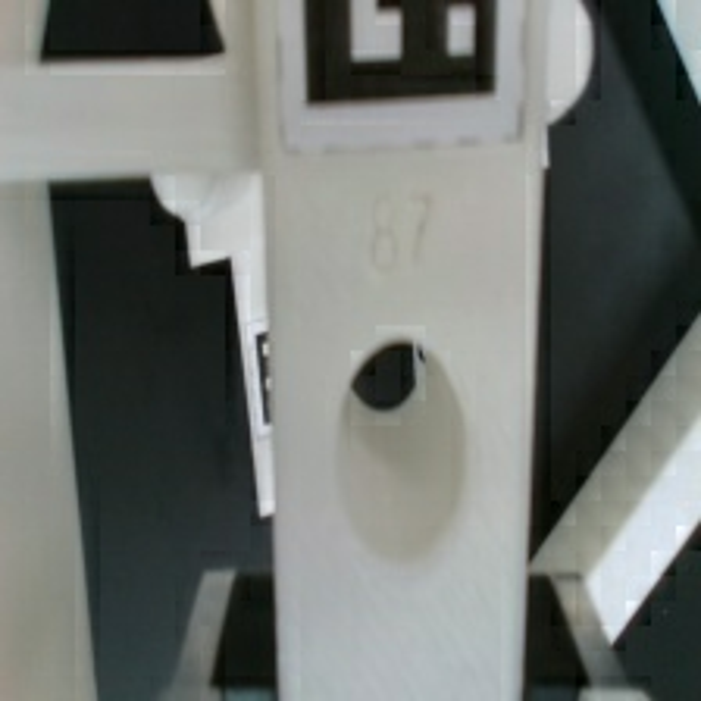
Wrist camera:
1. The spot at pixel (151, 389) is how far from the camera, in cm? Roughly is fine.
The camera is 21 centimeters from the spot at pixel (151, 389).
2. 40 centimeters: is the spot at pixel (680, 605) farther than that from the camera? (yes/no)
no
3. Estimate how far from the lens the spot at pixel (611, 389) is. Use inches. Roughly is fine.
I'd say 9 inches.
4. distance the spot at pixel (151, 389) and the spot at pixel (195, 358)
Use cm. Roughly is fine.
Close to 2 centimeters.
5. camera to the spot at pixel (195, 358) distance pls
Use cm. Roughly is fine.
21 centimeters.
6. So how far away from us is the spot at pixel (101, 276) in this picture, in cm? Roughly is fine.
Roughly 21 centimeters.
